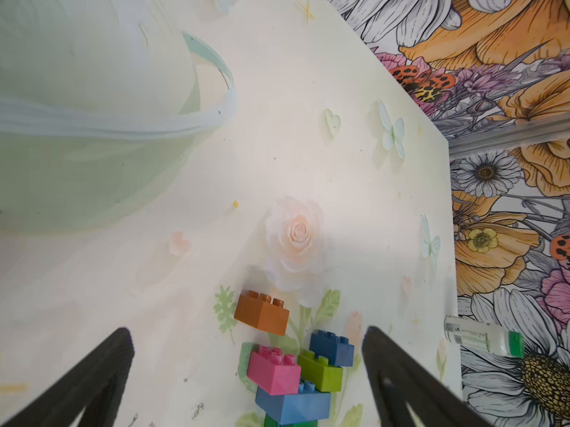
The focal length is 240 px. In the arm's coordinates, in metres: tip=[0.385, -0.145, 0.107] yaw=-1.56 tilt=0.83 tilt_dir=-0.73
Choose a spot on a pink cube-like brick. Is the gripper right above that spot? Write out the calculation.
Pink cube-like brick: pixel (272, 368)
Going straight down, the gripper lands at: (169, 293)
Error right in the image ~ 0.074 m
Error up in the image ~ -0.060 m
Image right, in the arm's axes = (cos(yaw), sin(yaw)) = (cos(-1.56), sin(-1.56)) = (0.011, -1.000)
Image up, in the arm's axes = (-sin(yaw), cos(yaw)) = (1.000, 0.011)
Move = error right * image right + error up * image up = 0.074 * (0.011, -1.000) + (-0.060) * (1.000, 0.011) = (-0.059, -0.075) m
Target = tip + move = (0.385, -0.145) + (-0.059, -0.075) = (0.326, -0.220) m
Distance to move = sqrt((-0.059)**2 + (-0.075)**2) = 0.095 m
Lined up (within 0.02 m)? 0.095 >= 0.02, so no
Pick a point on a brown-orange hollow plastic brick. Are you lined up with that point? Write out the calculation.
Brown-orange hollow plastic brick: pixel (260, 312)
Going straight down, the gripper lands at: (169, 293)
Error right in the image ~ 0.062 m
Error up in the image ~ -0.017 m
Image right, in the arm's axes = (cos(yaw), sin(yaw)) = (cos(-1.56), sin(-1.56)) = (0.011, -1.000)
Image up, in the arm's axes = (-sin(yaw), cos(yaw)) = (1.000, 0.011)
Move = error right * image right + error up * image up = 0.062 * (0.011, -1.000) + (-0.017) * (1.000, 0.011) = (-0.016, -0.062) m
Target = tip + move = (0.385, -0.145) + (-0.016, -0.062) = (0.369, -0.207) m
Distance to move = sqrt((-0.016)**2 + (-0.062)**2) = 0.064 m
Lined up (within 0.02 m)? 0.064 >= 0.02, so no
